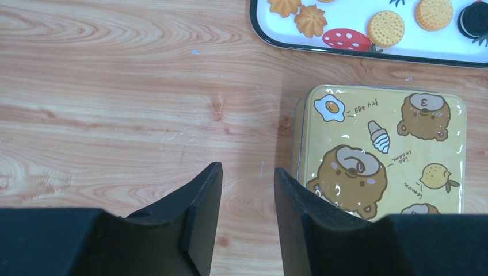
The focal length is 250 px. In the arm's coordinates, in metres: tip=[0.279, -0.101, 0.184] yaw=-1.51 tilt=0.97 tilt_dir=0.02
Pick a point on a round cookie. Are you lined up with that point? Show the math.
Round cookie: at (385, 24)
Going straight down, the gripper lands at: (240, 167)
Offset right in the picture: about 0.188 m
Offset up in the picture: about 0.191 m
Picture right, in the arm's axes = (cos(yaw), sin(yaw)) = (cos(-1.51), sin(-1.51)) = (0.061, -0.998)
Picture up, in the arm's axes = (-sin(yaw), cos(yaw)) = (0.998, 0.061)
Move = offset right * picture right + offset up * picture up = 0.188 * (0.061, -0.998) + 0.191 * (0.998, 0.061) = (0.202, -0.176) m
Target = tip + move = (0.279, -0.101) + (0.202, -0.176) = (0.481, -0.277) m
Distance to move = sqrt(0.202^2 + (-0.176)^2) = 0.268 m
Lined up (within 0.02 m)? 0.268 >= 0.02, so no
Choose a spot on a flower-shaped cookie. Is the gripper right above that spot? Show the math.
Flower-shaped cookie: at (311, 21)
Going straight down, the gripper lands at: (240, 167)
Offset right in the picture: about 0.090 m
Offset up in the picture: about 0.194 m
Picture right, in the arm's axes = (cos(yaw), sin(yaw)) = (cos(-1.51), sin(-1.51)) = (0.061, -0.998)
Picture up, in the arm's axes = (-sin(yaw), cos(yaw)) = (0.998, 0.061)
Move = offset right * picture right + offset up * picture up = 0.090 * (0.061, -0.998) + 0.194 * (0.998, 0.061) = (0.199, -0.078) m
Target = tip + move = (0.279, -0.101) + (0.199, -0.078) = (0.478, -0.179) m
Distance to move = sqrt(0.199^2 + (-0.078)^2) = 0.214 m
Lined up (within 0.02 m)? 0.214 >= 0.02, so no
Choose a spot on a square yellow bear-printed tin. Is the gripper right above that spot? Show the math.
Square yellow bear-printed tin: at (380, 136)
Going straight down, the gripper lands at: (240, 167)
Offset right in the picture: about 0.149 m
Offset up in the picture: about 0.036 m
Picture right, in the arm's axes = (cos(yaw), sin(yaw)) = (cos(-1.51), sin(-1.51)) = (0.061, -0.998)
Picture up, in the arm's axes = (-sin(yaw), cos(yaw)) = (0.998, 0.061)
Move = offset right * picture right + offset up * picture up = 0.149 * (0.061, -0.998) + 0.036 * (0.998, 0.061) = (0.045, -0.147) m
Target = tip + move = (0.279, -0.101) + (0.045, -0.147) = (0.324, -0.248) m
Distance to move = sqrt(0.045^2 + (-0.147)^2) = 0.154 m
Lined up (within 0.02 m)? 0.154 >= 0.02, so no
